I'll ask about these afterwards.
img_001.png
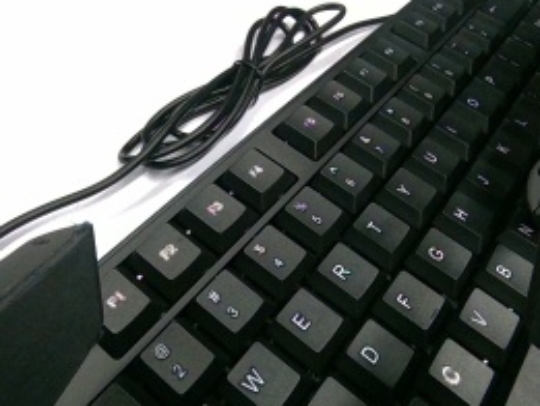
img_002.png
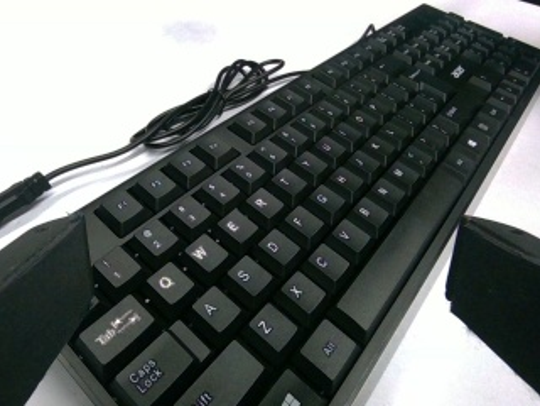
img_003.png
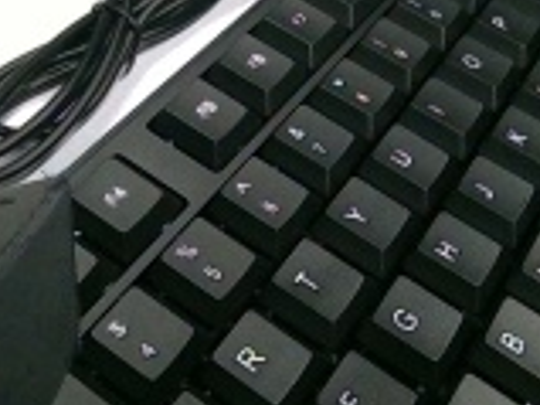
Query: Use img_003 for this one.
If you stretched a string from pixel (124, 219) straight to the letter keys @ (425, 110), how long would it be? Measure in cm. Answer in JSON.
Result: {"result_cm": 7.4}
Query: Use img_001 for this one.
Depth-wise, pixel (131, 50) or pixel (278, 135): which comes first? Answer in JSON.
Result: {"result": "pixel (278, 135)"}
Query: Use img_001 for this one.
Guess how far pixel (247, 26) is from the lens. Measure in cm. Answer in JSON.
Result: {"result_cm": 22.6}
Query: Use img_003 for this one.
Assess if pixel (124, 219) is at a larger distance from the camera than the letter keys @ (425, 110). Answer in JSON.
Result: {"result": false}
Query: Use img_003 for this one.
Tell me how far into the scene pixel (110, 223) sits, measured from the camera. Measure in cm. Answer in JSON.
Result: {"result_cm": 14.0}
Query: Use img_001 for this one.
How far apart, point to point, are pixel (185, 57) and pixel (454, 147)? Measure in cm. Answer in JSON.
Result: {"result_cm": 12.5}
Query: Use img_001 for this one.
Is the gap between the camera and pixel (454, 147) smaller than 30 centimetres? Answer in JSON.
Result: {"result": true}
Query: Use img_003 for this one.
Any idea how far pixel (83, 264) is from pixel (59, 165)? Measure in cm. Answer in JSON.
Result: {"result_cm": 4.6}
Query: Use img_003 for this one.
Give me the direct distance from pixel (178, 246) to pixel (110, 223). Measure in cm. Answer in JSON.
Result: {"result_cm": 1.4}
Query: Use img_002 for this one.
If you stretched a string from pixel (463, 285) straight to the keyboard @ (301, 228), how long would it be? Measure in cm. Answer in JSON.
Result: {"result_cm": 8.5}
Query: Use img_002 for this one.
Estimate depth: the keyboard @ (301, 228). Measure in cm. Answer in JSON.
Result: {"result_cm": 16.3}
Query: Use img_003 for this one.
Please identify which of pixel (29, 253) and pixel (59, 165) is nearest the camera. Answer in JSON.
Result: {"result": "pixel (29, 253)"}
